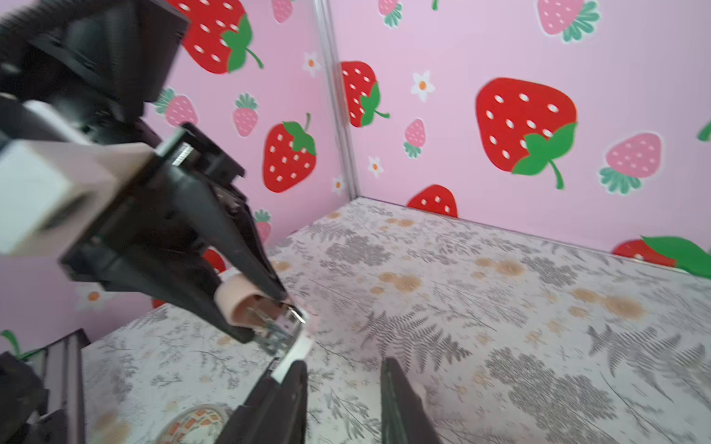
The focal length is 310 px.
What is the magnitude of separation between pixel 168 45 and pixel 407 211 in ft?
2.22

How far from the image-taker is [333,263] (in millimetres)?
659

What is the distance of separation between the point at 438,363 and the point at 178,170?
37.1 cm

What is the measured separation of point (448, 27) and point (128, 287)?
2.205 feet

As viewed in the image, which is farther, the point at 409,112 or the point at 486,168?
the point at 409,112

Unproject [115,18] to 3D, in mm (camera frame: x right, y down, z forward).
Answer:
(-135, -107, 162)

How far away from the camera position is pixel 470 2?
22.15 inches

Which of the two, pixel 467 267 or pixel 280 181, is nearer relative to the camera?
pixel 467 267

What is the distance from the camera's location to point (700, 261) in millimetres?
482

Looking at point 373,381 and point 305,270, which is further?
point 305,270

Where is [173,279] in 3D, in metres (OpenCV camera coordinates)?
(-0.097, 0.028, 0.164)

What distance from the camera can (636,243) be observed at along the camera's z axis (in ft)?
1.74

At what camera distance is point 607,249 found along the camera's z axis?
56.4 cm

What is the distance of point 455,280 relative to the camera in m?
0.55

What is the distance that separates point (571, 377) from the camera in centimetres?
36.8

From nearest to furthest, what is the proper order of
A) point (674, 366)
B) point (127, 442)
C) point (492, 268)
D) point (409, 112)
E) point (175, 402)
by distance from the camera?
1. point (674, 366)
2. point (127, 442)
3. point (175, 402)
4. point (492, 268)
5. point (409, 112)

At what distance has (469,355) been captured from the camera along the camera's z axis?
41.2 cm

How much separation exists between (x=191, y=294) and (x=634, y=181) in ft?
2.06

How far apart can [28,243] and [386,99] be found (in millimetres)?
776

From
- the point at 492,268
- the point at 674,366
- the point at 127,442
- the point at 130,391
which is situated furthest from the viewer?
the point at 492,268

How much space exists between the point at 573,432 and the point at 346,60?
828 mm

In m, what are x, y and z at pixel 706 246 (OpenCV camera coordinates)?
(0.505, 0.032, 0.471)

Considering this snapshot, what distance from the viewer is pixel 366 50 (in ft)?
2.53
